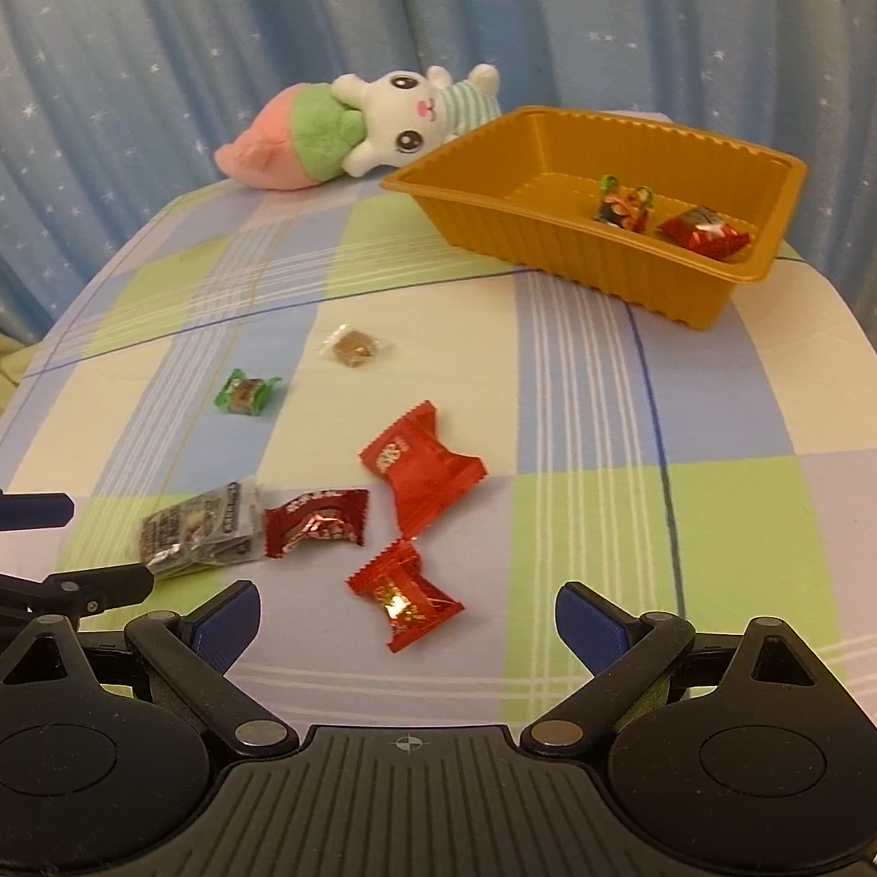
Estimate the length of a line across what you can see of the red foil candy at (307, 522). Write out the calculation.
Actual span ≈ 5.2 cm
Edges: (265, 529), (366, 513)
Span in the image = √((366 - 265)² + (529 - 513)²) = 102 px
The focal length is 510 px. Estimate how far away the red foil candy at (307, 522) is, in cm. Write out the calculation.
Depth = focal length · actual span / span in the image = 510 · 5.2 / 102 = 26.0 cm
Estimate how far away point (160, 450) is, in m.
0.326
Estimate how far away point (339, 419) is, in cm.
29.6
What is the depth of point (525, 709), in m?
0.177
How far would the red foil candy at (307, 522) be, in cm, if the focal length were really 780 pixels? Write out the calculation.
Depth = focal length · actual span / span in the image = 780 · 5.2 / 102 = 39.8 cm
